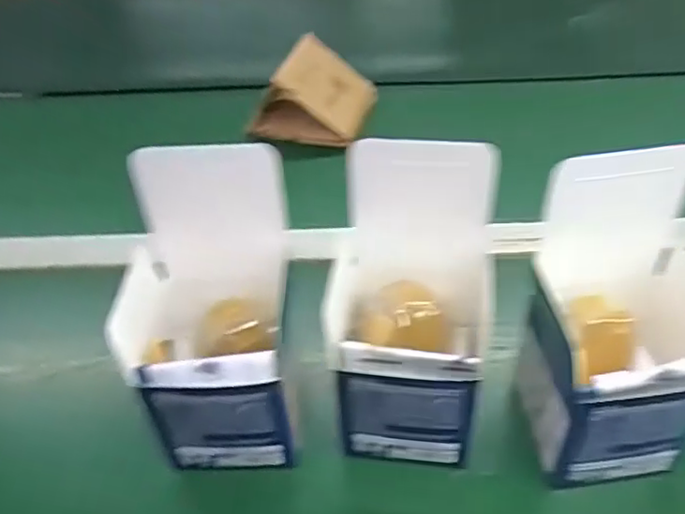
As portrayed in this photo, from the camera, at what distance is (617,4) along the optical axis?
2.839 feet

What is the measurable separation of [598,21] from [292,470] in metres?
0.77

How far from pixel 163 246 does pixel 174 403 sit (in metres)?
0.10

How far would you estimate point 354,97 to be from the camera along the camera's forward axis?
0.68 meters

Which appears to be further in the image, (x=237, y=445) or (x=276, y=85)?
(x=276, y=85)

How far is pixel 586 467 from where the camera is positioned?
1.220 feet

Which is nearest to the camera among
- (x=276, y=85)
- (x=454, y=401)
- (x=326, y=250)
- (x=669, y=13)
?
(x=454, y=401)

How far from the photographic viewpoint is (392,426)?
0.38 metres

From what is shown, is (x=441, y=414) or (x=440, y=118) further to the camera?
(x=440, y=118)

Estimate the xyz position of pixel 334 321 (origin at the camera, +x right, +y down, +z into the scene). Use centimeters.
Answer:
(-0.5, 4.0, 39.8)

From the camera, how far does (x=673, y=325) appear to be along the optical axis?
382 mm

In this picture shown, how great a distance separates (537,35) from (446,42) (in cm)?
13.8

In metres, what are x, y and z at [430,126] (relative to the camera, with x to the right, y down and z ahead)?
(0.097, -0.144, 0.695)

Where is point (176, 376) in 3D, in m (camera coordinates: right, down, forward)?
(-0.091, 0.066, 0.352)

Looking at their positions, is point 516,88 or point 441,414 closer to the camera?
point 441,414

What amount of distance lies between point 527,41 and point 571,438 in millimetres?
739

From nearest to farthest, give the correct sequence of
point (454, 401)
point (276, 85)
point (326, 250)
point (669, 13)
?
1. point (454, 401)
2. point (326, 250)
3. point (276, 85)
4. point (669, 13)

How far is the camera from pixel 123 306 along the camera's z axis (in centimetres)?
34.9

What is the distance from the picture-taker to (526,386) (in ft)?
1.35

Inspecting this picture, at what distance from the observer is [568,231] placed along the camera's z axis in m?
0.34

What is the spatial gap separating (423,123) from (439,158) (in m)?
0.37

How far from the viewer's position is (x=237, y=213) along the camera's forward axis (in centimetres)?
36.6

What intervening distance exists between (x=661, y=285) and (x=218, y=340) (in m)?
0.27
